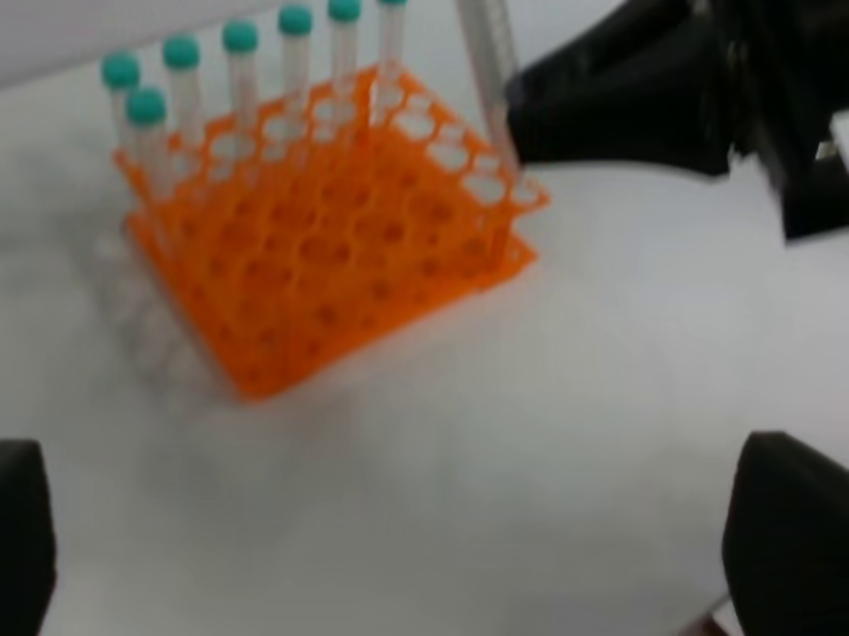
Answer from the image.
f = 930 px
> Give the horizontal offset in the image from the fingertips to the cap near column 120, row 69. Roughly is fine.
Something like 0.13 meters left.
